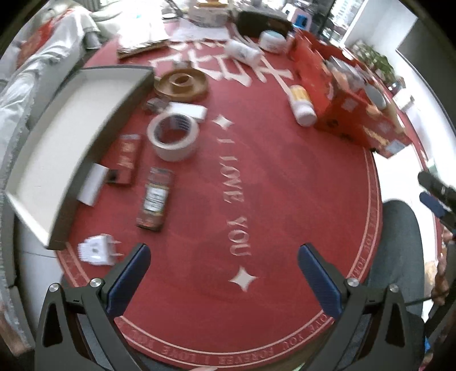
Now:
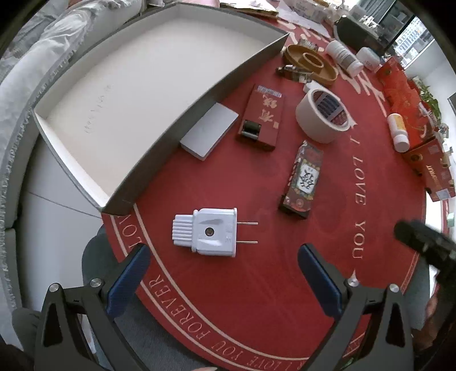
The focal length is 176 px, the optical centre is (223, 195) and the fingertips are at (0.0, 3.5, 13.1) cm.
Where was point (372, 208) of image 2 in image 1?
[256, 201]
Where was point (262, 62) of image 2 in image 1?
[132, 108]
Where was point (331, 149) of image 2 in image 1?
[191, 162]
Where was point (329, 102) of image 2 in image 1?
[182, 120]
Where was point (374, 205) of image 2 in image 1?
[259, 197]
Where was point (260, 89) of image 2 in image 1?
[121, 138]
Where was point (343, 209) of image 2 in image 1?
[208, 212]
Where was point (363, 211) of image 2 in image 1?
[241, 207]
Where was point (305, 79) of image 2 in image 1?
[163, 108]
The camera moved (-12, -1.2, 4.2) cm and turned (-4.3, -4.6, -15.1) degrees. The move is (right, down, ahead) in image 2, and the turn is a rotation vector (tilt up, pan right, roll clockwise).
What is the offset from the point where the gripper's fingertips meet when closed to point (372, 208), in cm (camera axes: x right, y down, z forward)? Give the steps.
Match in image 1: (256, 201)
Lens distortion: too large to triangulate
Depth ≈ 14.6 cm
Right of the camera ≈ 16.9 cm
Down from the camera ≈ 1.5 cm
From the fingertips = (right, down, depth) - fingertips = (16.9, 1.5, 14.6) - (0.0, 3.5, 13.1) = (16.9, -2.0, 1.5) cm
Between the fingers? no
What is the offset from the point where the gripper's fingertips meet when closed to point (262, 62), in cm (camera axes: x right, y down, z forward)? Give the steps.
Match in image 1: (132, 108)
Lens distortion: too large to triangulate
Depth ≈ 15.6 cm
Right of the camera ≈ 4.5 cm
Down from the camera ≈ -15.3 cm
From the fingertips = (right, down, depth) - fingertips = (4.5, -15.3, 15.6) - (0.0, 3.5, 13.1) = (4.5, -18.8, 2.5) cm
Between the fingers? no
